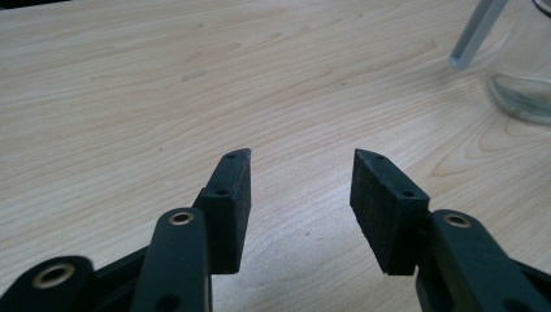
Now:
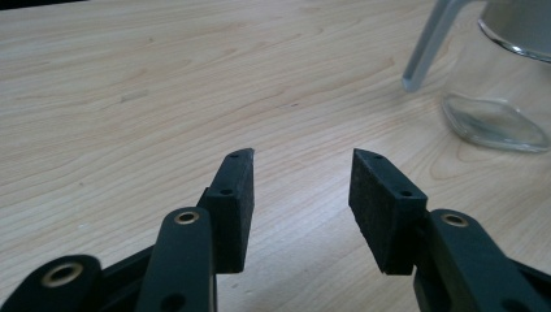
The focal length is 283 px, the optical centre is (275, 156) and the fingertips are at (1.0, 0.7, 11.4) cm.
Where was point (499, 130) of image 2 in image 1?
[549, 106]
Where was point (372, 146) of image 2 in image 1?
[420, 121]
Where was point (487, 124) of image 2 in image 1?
[537, 101]
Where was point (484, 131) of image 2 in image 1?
[533, 108]
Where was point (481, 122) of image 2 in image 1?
[530, 99]
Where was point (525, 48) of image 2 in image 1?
out of view
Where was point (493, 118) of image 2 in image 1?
[542, 96]
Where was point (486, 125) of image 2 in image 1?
[536, 102]
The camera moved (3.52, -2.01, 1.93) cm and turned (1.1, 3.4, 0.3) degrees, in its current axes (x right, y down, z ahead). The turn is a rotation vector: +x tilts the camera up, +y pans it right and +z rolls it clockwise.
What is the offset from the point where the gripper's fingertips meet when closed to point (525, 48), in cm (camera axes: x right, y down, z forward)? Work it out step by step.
Match in image 1: out of view, so can't triangulate
Estimated depth ~ 22.7 cm
Right of the camera ~ 20.2 cm
Down from the camera ~ -8.7 cm
From the fingertips = (right, down, depth) - fingertips = (20.2, -8.7, 22.7) - (1.0, 0.7, 11.4) = (19.2, -9.4, 11.3) cm
Is that point where the fingertips would close? no
